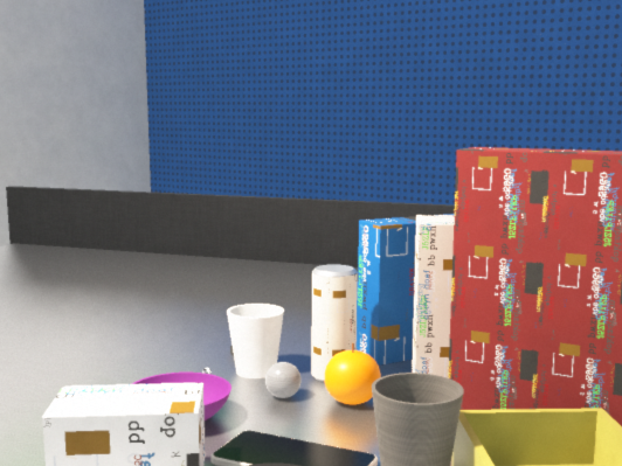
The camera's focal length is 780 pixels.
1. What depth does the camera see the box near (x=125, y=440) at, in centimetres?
~63.7 centimetres.
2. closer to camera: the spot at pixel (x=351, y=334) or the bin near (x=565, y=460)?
The bin near (x=565, y=460).
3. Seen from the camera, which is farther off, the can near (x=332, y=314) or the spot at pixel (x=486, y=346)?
The can near (x=332, y=314).
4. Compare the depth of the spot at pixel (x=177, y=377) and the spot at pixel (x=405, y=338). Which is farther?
The spot at pixel (x=405, y=338).
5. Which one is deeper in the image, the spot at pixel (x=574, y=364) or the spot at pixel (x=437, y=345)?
The spot at pixel (x=437, y=345).
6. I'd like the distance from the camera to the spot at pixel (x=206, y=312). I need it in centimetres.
~123.8 centimetres.
